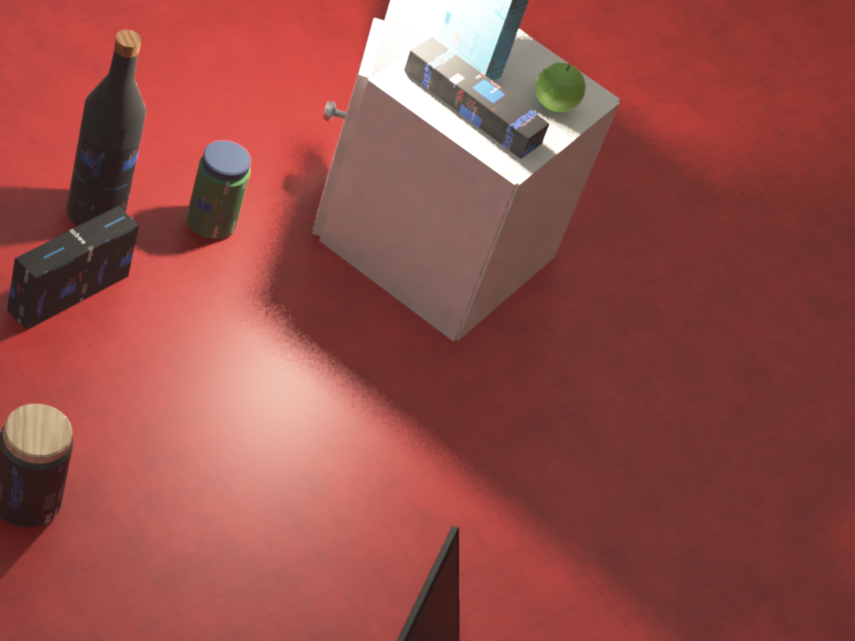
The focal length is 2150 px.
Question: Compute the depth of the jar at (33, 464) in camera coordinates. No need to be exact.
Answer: 2.3 meters

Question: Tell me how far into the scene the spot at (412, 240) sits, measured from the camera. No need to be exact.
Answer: 2.7 meters

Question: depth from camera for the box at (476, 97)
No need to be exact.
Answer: 2.6 meters

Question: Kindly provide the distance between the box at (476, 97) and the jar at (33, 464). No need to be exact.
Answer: 0.7 meters

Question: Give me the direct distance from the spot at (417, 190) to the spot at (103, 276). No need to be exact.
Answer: 0.4 meters

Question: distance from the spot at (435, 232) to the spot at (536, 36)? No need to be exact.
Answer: 0.6 meters

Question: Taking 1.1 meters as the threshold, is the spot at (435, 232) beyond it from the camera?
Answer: yes

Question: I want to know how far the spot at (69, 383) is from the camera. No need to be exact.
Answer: 2.6 meters

